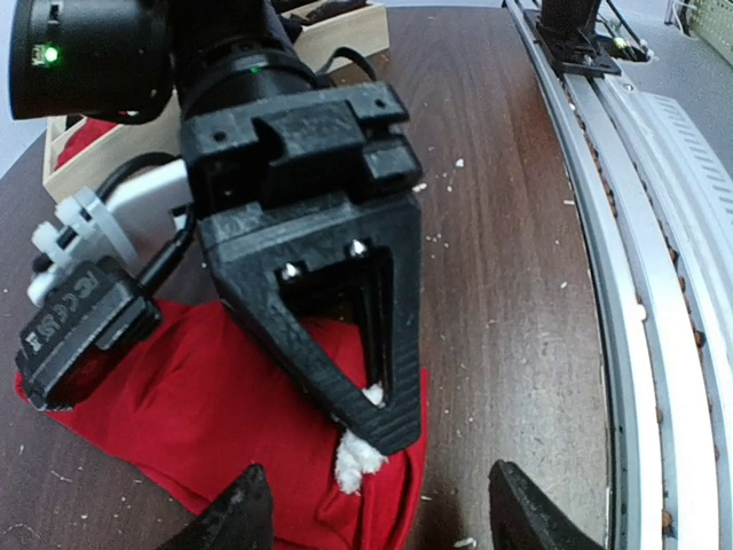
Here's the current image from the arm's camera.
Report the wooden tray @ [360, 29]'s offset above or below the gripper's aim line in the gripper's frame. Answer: up by 0.176 m
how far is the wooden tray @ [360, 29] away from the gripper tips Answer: ~0.363 m
